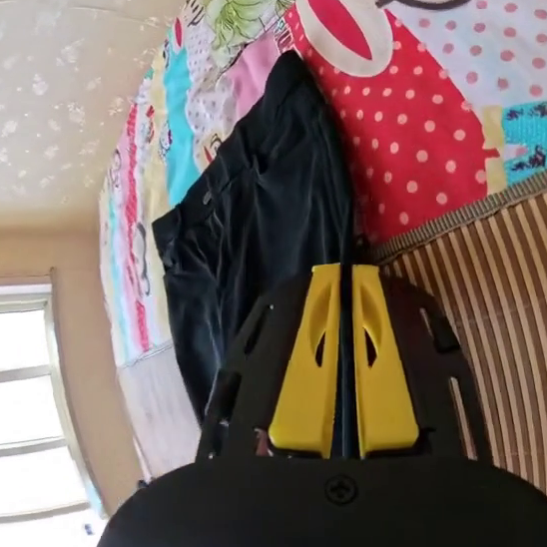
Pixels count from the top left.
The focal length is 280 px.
### For the log: distance between the surface at x=345, y=144 and the surface at x=377, y=244? I need it in millimeters.
63 mm

### For the log: distance between the surface at x=383, y=197 and the surface at x=398, y=254? I need it in millimeters.
32 mm

### Compute the depth of the surface at x=345, y=144 in camera coordinates. I need it in millimeters.
151 mm

### What is the distance between the camera and the surface at x=398, y=254? I need it in millimeters.
131 mm

### What distance is the surface at x=383, y=197 from the camera at? I need it in millimeters.
136 mm

